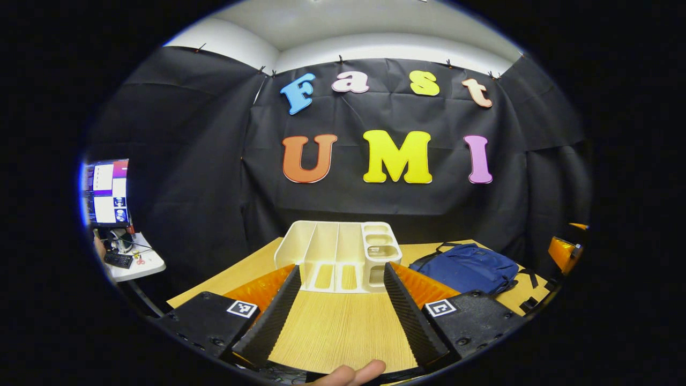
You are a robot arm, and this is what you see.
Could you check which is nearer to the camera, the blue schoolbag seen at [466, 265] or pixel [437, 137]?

The blue schoolbag seen at [466, 265].

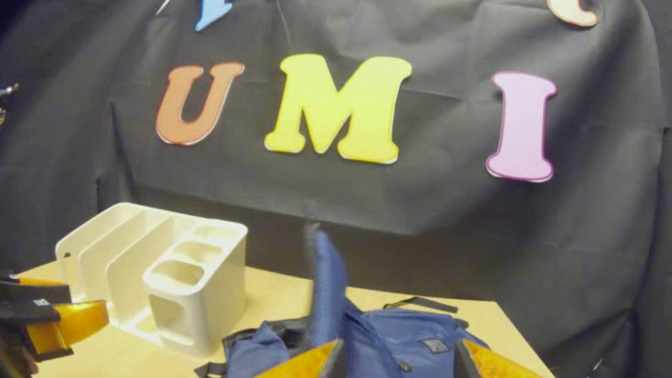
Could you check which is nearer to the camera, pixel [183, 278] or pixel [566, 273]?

Pixel [183, 278].

